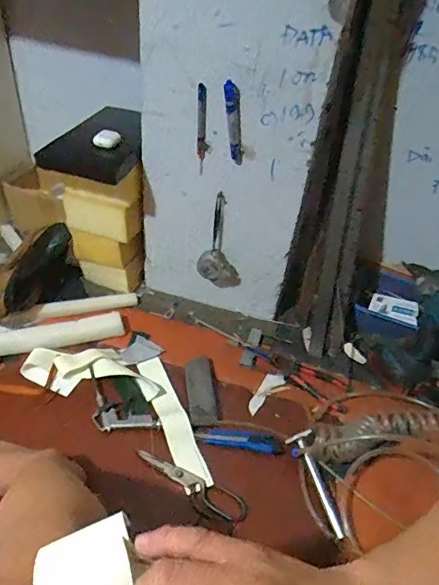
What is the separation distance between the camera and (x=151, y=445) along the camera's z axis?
0.802m

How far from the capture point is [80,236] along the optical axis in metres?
1.034

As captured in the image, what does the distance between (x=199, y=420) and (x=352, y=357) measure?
1.293 feet

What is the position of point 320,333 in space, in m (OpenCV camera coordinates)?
(0.230, 0.093, 1.051)

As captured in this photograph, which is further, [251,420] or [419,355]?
[419,355]

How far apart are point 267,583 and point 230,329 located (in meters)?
0.790

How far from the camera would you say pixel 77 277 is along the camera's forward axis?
1116mm

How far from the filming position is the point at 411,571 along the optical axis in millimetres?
274

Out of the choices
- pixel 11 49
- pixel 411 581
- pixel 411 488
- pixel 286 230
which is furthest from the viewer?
pixel 11 49

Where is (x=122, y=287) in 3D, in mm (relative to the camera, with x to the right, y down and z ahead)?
(-227, -11, 1079)

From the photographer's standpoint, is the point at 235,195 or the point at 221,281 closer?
the point at 235,195

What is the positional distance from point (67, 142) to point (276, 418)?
0.664 meters

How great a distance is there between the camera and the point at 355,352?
3.374 feet

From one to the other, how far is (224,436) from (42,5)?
0.946 metres

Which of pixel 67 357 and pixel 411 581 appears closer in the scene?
pixel 411 581

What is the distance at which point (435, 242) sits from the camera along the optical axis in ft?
3.792

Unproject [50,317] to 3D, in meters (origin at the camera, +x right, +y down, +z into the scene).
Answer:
(-0.369, 0.054, 1.011)

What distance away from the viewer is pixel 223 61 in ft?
2.490

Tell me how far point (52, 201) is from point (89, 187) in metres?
0.232

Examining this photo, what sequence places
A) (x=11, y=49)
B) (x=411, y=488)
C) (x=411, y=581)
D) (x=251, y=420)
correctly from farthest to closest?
1. (x=11, y=49)
2. (x=251, y=420)
3. (x=411, y=488)
4. (x=411, y=581)

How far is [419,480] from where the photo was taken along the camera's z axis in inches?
30.66

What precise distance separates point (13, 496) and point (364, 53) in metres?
0.804

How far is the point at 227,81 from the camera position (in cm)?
77.4
